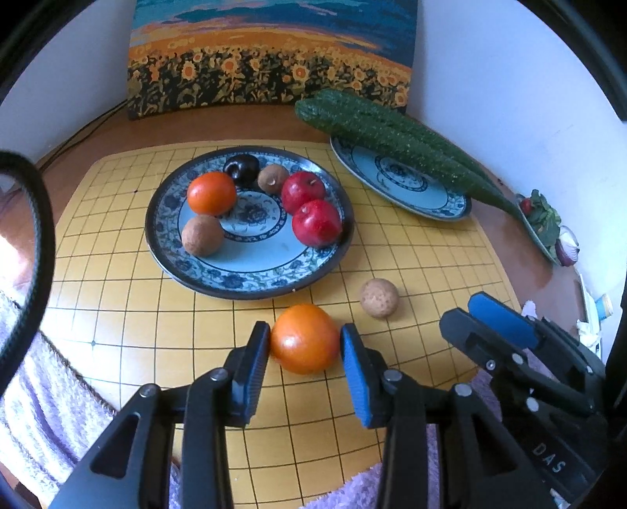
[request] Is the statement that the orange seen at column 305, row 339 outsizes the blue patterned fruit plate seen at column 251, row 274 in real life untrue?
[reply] yes
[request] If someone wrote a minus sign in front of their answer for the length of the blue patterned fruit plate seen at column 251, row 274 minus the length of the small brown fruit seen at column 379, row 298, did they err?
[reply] yes
